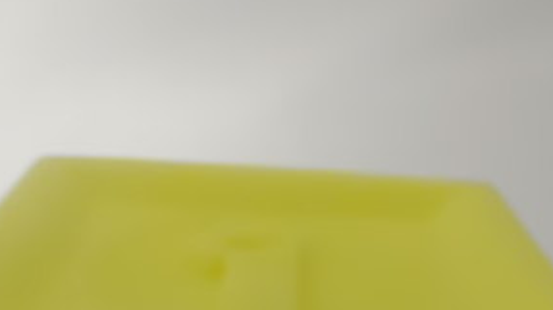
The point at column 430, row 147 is 0.000 meters above the tabletop.
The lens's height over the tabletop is 0.301 meters.
